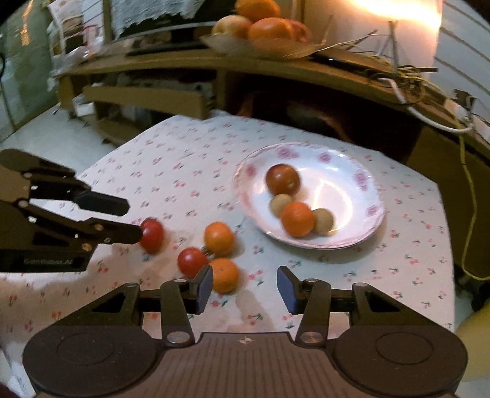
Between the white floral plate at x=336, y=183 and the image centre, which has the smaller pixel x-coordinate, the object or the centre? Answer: the centre
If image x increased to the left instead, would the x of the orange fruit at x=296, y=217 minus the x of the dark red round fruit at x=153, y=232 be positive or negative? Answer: negative
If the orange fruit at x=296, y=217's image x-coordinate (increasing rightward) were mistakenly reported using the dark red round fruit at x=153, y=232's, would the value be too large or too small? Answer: too small
